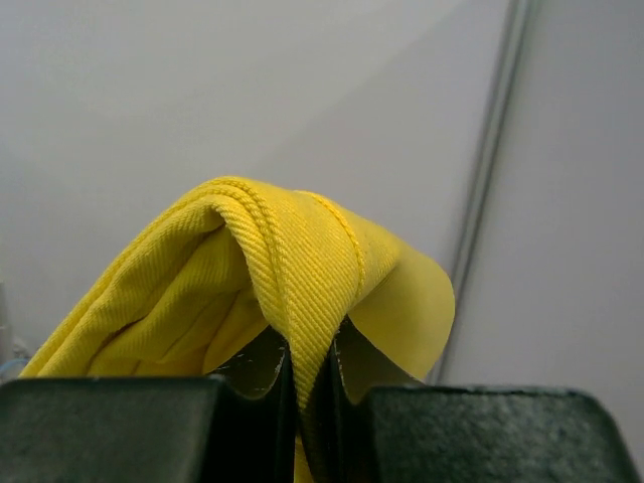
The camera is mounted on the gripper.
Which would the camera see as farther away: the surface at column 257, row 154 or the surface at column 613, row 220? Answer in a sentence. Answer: Between the surface at column 257, row 154 and the surface at column 613, row 220, the more distant from the lens is the surface at column 257, row 154.
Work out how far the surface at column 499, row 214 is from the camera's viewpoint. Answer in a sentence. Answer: From the viewpoint of this photo, the surface at column 499, row 214 is 64.6 centimetres away.
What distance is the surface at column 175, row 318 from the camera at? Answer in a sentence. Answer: The surface at column 175, row 318 has a depth from the camera of 12.2 centimetres.
